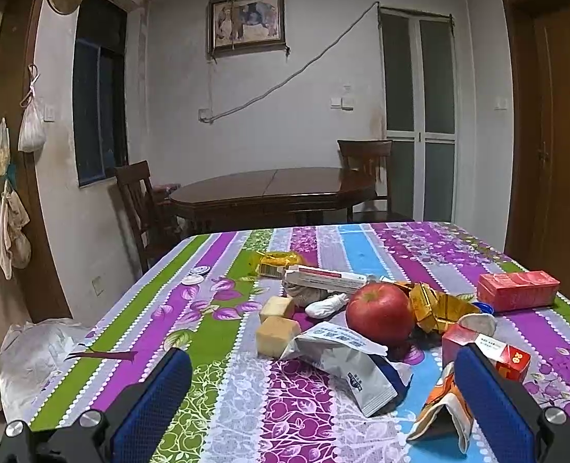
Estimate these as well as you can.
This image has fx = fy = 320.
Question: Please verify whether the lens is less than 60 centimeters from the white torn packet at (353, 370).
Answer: Yes

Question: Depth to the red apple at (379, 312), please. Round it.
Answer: Roughly 31 centimeters

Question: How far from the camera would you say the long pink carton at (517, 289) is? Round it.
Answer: Roughly 34 centimeters

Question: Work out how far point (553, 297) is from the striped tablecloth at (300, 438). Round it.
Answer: Roughly 41 centimeters

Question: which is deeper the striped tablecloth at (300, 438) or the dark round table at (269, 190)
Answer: The dark round table

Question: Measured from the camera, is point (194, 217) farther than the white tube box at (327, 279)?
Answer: Yes

